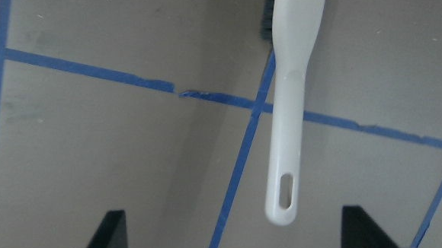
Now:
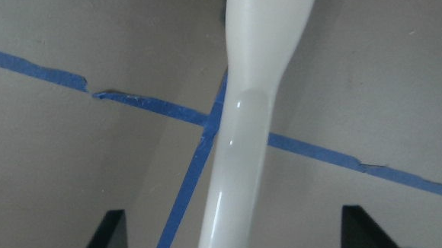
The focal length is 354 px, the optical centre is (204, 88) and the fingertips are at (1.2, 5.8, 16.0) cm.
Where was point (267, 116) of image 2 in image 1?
[302, 87]
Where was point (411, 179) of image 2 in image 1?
[394, 133]
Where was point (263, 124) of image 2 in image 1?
[301, 92]
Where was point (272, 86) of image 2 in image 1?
[304, 68]
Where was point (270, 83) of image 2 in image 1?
[303, 66]
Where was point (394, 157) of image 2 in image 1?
[380, 118]
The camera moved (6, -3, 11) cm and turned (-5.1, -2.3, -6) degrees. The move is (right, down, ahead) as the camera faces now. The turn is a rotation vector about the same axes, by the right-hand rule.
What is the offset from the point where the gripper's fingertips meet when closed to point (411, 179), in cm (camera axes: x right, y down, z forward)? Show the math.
In image 1: (394, 133)
Lens distortion: small
With the camera's turn undone = (394, 133) rotated by (5.1, 2.3, 6) degrees = (406, 123)
Parallax in y = 123 - 179 = -56 px
Pixels from centre = 123 - 88 = 35 px
Depth = (focal length · move down - pixels from centre · move ahead) / parallax = (354 · (-3) - 35 · 11) / (-56) = (-1062 - 385) / (-56) = -1447 / (-56) = 25.8 cm
Right of the camera = (x - centre x) · depth / focal length = (411 - 204) · 25.8 / 354 = 15.1 cm
Down from the camera = (y - centre y) · depth / focal length = (179 - 88) · 25.8 / 354 = 6.6 cm
From the fingertips = (right, down, depth) - fingertips = (15.1, 6.6, 25.8) - (1.2, 5.8, 16.0) = (13.9, 0.8, 9.8) cm
Between the fingers? no
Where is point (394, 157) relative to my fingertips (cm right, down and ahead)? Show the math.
In image 1: (380, 118)
Lens distortion: small
With the camera's turn undone = (380, 118) rotated by (5.1, 2.3, 6) degrees = (394, 106)
Parallax in y = 106 - 157 = -51 px
Pixels from centre = 106 - 88 = 18 px
Depth = (focal length · move down - pixels from centre · move ahead) / parallax = (354 · (-3) - 18 · 11) / (-51) = (-1062 - 198) / (-51) = -1260 / (-51) = 24.7 cm
Right of the camera = (x - centre x) · depth / focal length = (394 - 204) · 24.7 / 354 = 13.3 cm
Down from the camera = (y - centre y) · depth / focal length = (157 - 88) · 24.7 / 354 = 4.8 cm
From the fingertips = (right, down, depth) - fingertips = (13.3, 4.8, 24.7) - (1.2, 5.8, 16.0) = (12.1, -1.0, 8.7) cm
Between the fingers? no
